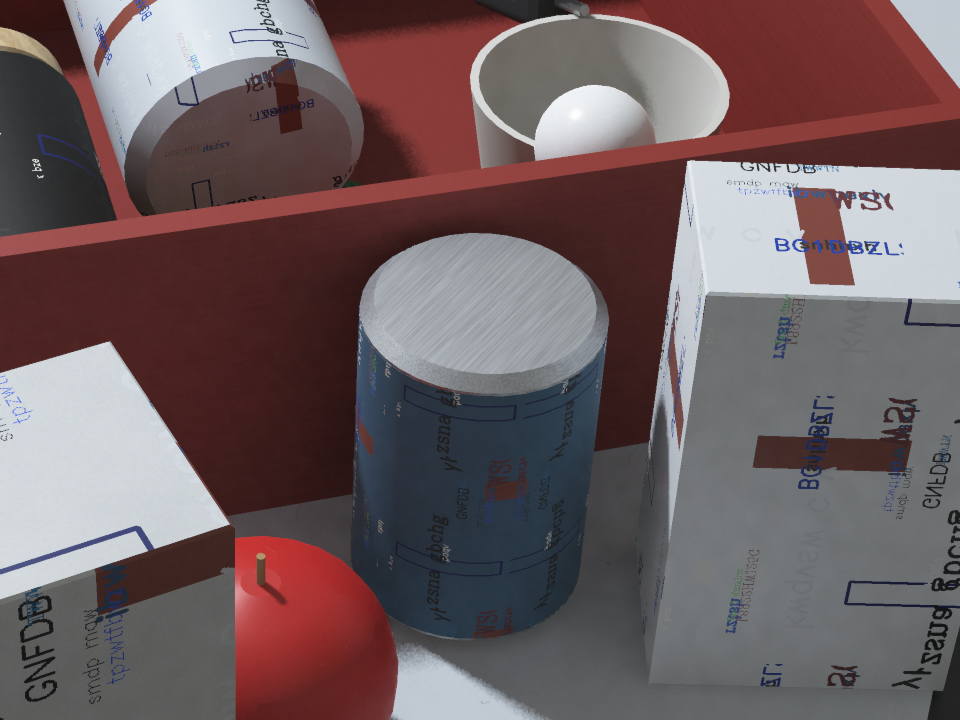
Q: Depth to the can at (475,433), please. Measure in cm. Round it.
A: approx. 75 cm
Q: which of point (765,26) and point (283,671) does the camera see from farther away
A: point (765,26)
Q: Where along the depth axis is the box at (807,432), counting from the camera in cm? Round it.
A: approx. 73 cm
